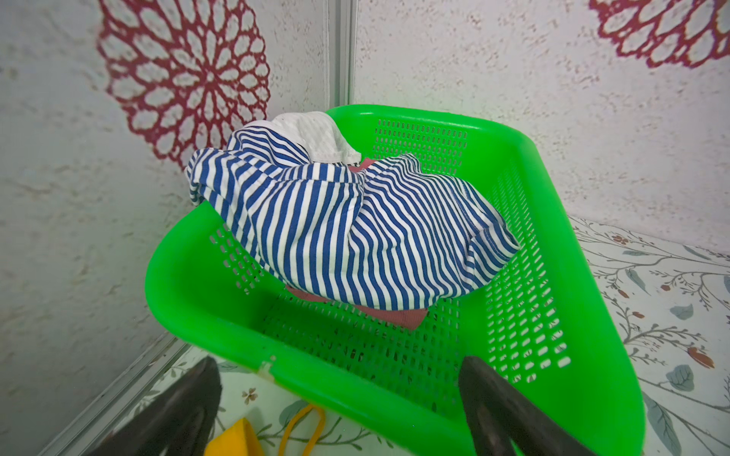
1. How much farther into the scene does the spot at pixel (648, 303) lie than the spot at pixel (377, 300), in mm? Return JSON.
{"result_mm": 90}
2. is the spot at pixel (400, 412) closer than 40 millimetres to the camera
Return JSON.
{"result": false}
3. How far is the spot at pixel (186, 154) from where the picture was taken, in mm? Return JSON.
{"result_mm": 247}
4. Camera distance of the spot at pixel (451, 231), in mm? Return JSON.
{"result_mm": 179}
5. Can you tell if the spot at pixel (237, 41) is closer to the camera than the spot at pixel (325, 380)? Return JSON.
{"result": false}
